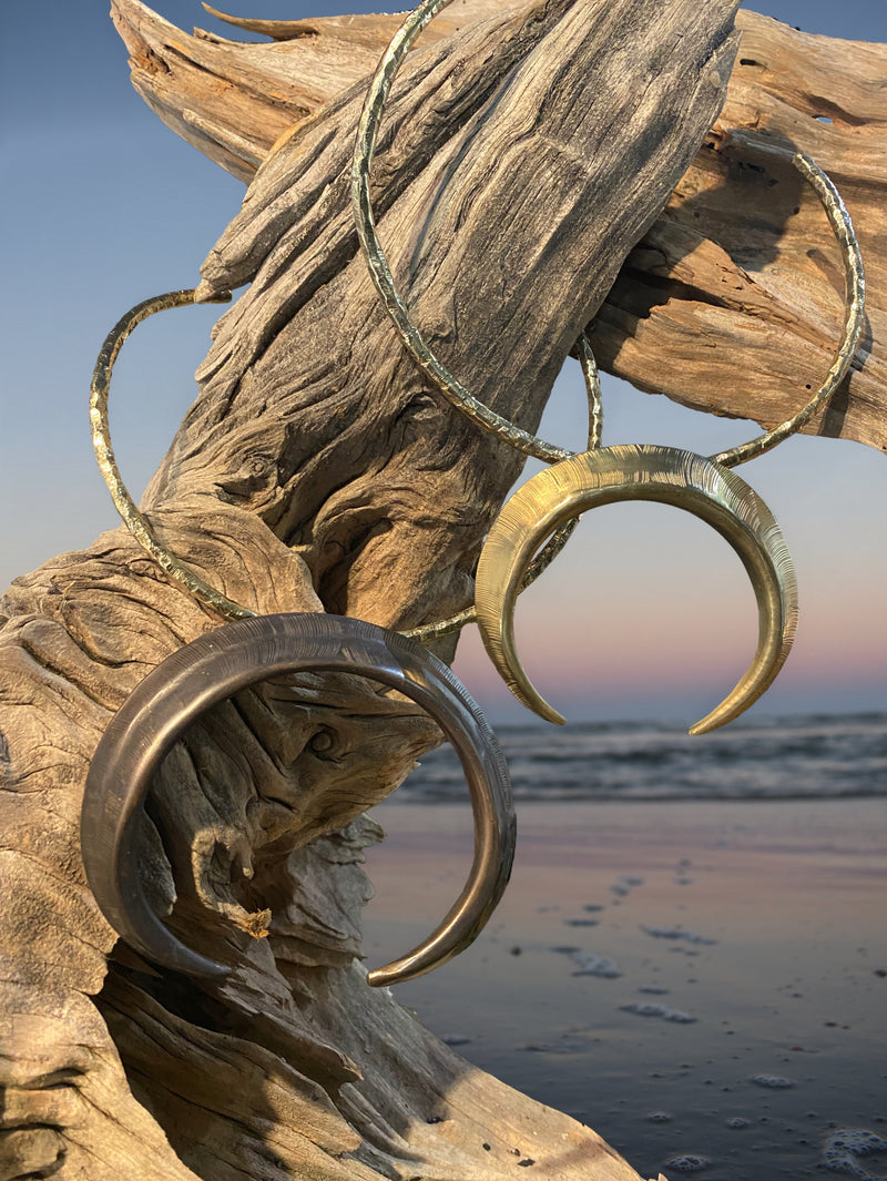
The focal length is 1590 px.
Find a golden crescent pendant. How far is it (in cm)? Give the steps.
Location: (640, 486)
Edges: (487, 540), (792, 563)
Apparent size = √((792 − 487)² + (563 − 540)²) = 306 px
True size ≈ 7.1 cm
Depth = focal length × true size / apparent size = 1590 × 7.1 / 306 = 36.9 cm
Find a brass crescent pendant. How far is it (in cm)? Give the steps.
Location: (236, 673)
Edges: (88, 776), (502, 762)
Apparent size = √((502 − 88)² + (776 − 762)²) = 414 px
True size ≈ 9.3 cm
Depth = focal length × true size / apparent size = 1590 × 9.3 / 414 = 35.7 cm
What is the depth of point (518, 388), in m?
0.42
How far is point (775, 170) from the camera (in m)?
0.48
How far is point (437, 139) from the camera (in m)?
0.43
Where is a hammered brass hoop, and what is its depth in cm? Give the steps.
Location: (175, 561)
Edges: (93, 440), (572, 529)
Apparent size = √((572 − 93)² + (529 − 440)²) = 487 px
True size ≈ 12.5 cm
Depth = focal length × true size / apparent size = 1590 × 12.5 / 487 = 40.8 cm
